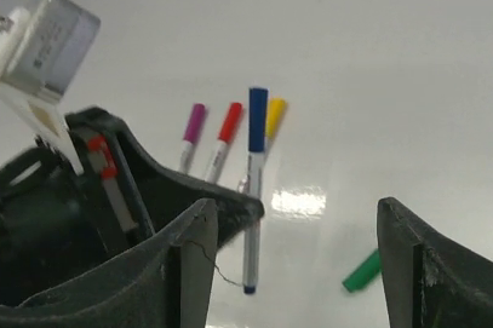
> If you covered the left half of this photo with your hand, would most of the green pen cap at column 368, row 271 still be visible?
yes
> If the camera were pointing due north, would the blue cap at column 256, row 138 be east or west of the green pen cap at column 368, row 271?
west
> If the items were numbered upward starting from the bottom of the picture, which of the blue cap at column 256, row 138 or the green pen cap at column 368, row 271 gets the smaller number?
the green pen cap
